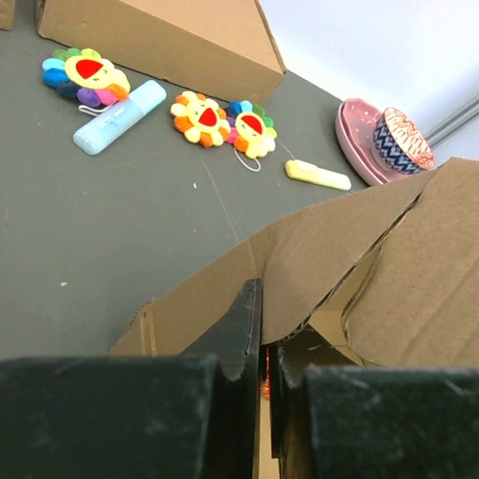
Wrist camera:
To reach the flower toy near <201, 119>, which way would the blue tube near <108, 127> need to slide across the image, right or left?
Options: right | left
right
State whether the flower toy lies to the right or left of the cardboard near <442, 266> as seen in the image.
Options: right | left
left
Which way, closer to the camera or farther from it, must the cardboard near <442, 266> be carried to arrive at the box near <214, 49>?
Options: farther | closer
farther
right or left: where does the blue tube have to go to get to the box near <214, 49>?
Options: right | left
right
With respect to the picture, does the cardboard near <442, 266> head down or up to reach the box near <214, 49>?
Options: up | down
up
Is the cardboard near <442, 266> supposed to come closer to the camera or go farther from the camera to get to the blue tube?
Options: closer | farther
farther
